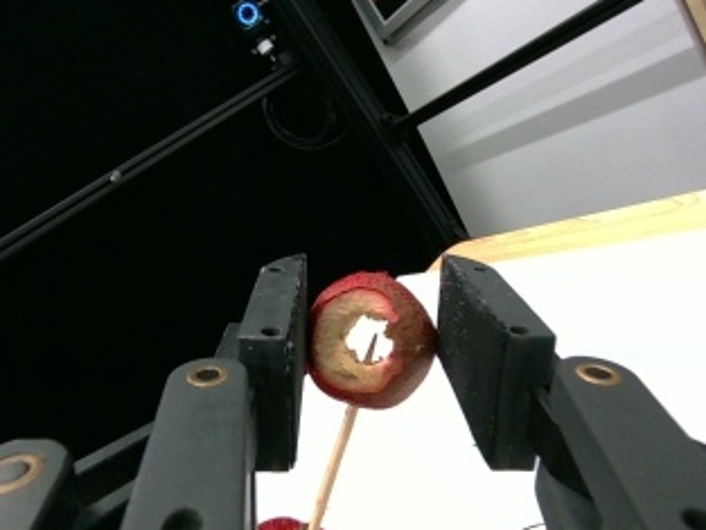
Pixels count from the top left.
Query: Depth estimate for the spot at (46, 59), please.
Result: Somewhere near 111 centimeters.
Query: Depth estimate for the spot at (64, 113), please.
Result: Somewhere near 113 centimeters.
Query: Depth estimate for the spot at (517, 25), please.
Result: Somewhere near 136 centimeters.
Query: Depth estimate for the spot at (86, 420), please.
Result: Somewhere near 112 centimeters.
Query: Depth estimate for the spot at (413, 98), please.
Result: Somewhere near 167 centimeters.
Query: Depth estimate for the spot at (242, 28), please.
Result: Somewhere near 138 centimeters.
